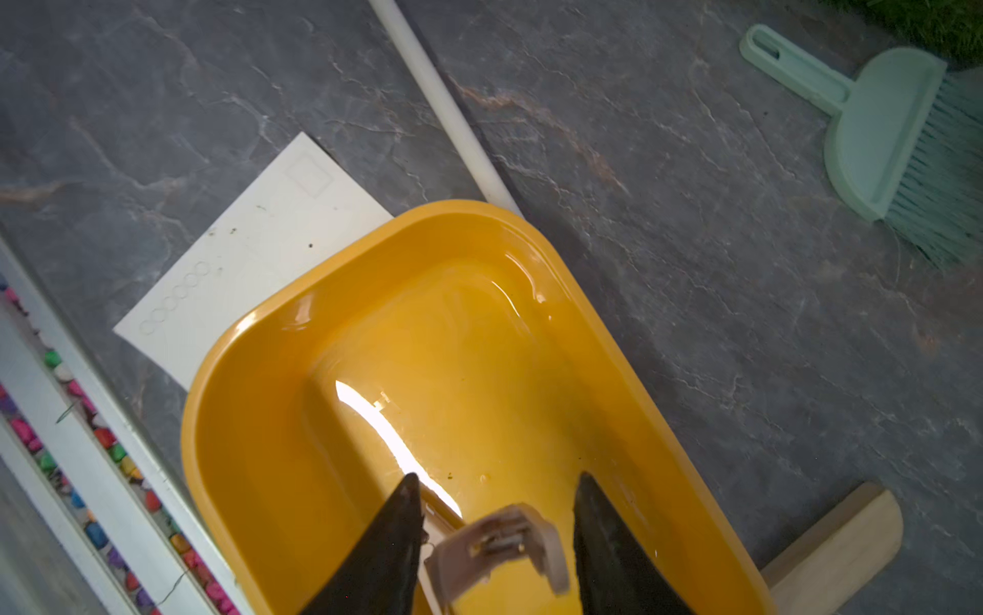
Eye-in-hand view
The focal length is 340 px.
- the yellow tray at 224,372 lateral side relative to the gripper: left
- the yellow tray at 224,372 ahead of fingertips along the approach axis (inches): 1.8
